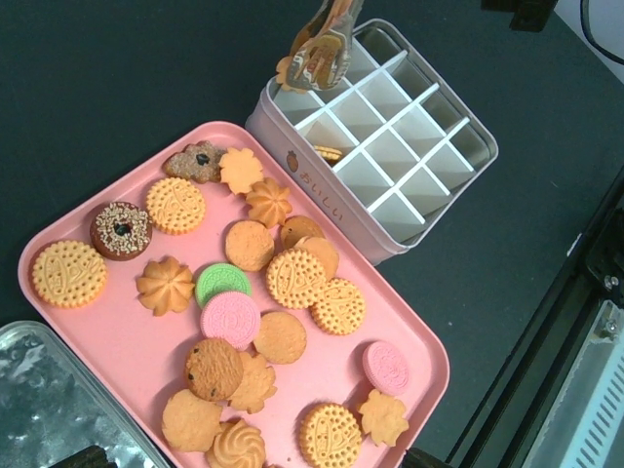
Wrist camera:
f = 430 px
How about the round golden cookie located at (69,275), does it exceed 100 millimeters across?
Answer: no
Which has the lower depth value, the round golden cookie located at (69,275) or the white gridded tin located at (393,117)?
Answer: the round golden cookie
